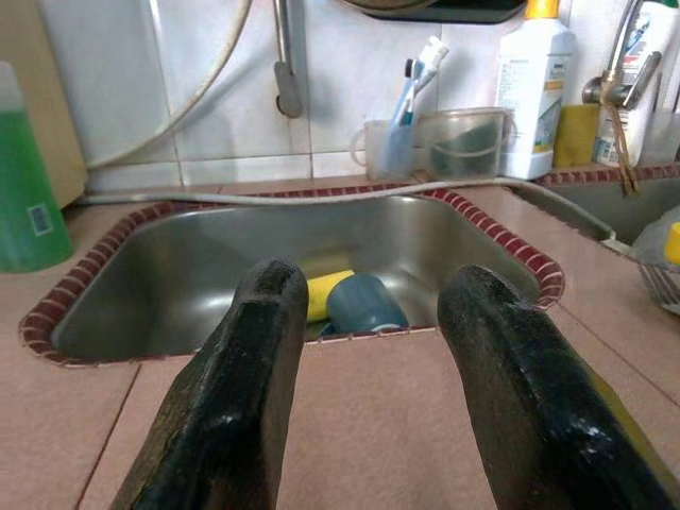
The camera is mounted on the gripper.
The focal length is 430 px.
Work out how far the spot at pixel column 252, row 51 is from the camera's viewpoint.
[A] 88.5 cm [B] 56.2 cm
[B]
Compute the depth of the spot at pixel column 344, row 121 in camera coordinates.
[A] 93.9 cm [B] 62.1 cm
[B]
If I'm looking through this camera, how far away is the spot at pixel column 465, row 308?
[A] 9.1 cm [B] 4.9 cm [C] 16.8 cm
[A]
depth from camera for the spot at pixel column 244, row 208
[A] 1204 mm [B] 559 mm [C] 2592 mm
[B]
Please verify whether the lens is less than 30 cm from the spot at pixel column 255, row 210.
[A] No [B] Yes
[A]
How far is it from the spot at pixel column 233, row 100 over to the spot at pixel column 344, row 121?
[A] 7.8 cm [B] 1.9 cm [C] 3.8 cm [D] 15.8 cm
[D]
